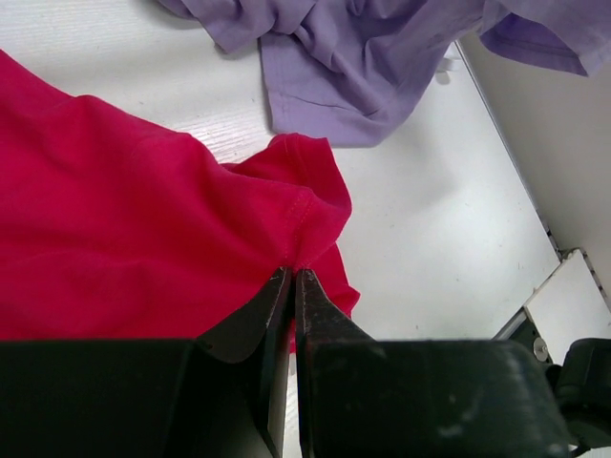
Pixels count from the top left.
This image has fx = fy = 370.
Question: Is it the spot at pixel x=282, y=188 or the spot at pixel x=455, y=253 that's closer to the camera?
Answer: Of the spot at pixel x=282, y=188 and the spot at pixel x=455, y=253, the one in front from the camera's view is the spot at pixel x=282, y=188.

Question: I want to know how far the spot at pixel x=151, y=163 is from the camera.
Answer: The camera sees the spot at pixel x=151, y=163 at a depth of 24.5 centimetres.

Question: What is the distance between the camera and the spot at pixel x=92, y=178?
Answer: In camera coordinates, the spot at pixel x=92, y=178 has a depth of 25.5 centimetres.

Question: The spot at pixel x=42, y=322 is how far from the camera?
Answer: The camera sees the spot at pixel x=42, y=322 at a depth of 22.4 centimetres.

Question: how far away is the spot at pixel x=350, y=358 from the camera in this shot
Answer: The spot at pixel x=350, y=358 is at a depth of 3.3 centimetres.

